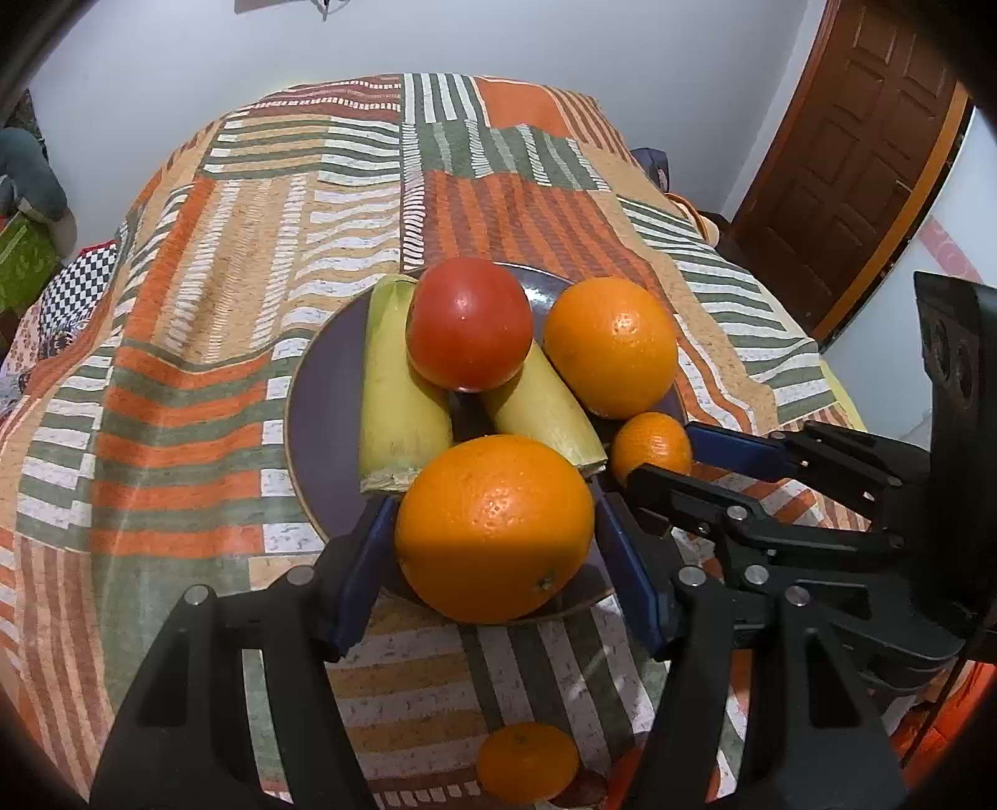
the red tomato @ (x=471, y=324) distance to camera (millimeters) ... 127
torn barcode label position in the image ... No torn barcode label in view.
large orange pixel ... (x=611, y=346)
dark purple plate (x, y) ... (x=324, y=373)
